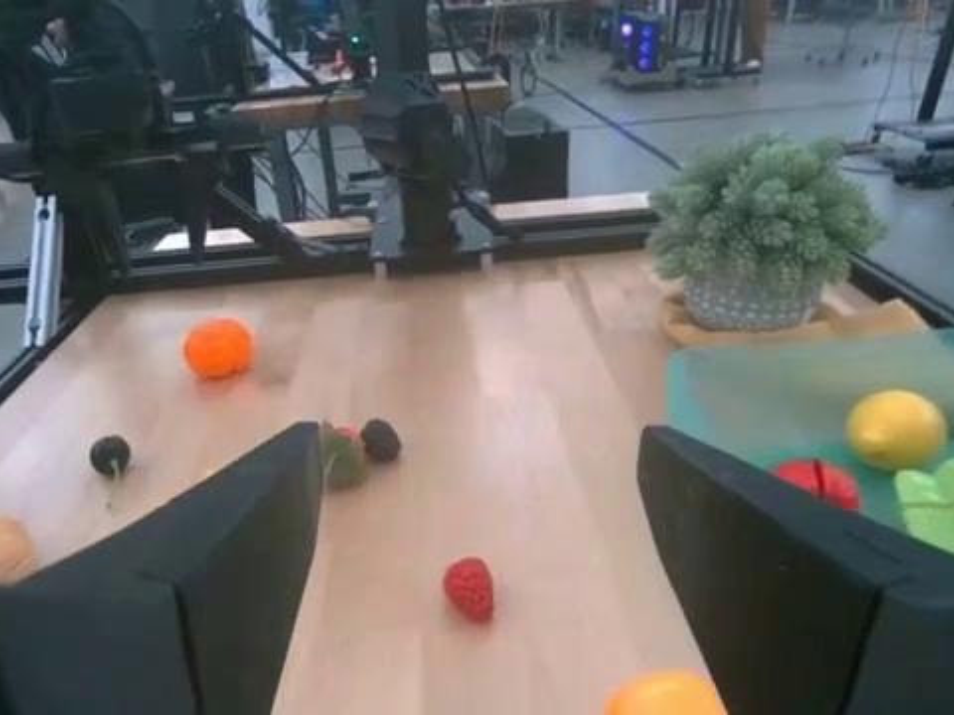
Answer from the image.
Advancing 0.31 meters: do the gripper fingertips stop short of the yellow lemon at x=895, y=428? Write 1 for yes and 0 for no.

0

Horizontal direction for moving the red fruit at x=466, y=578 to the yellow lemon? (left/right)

right

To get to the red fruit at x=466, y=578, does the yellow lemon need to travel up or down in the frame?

down

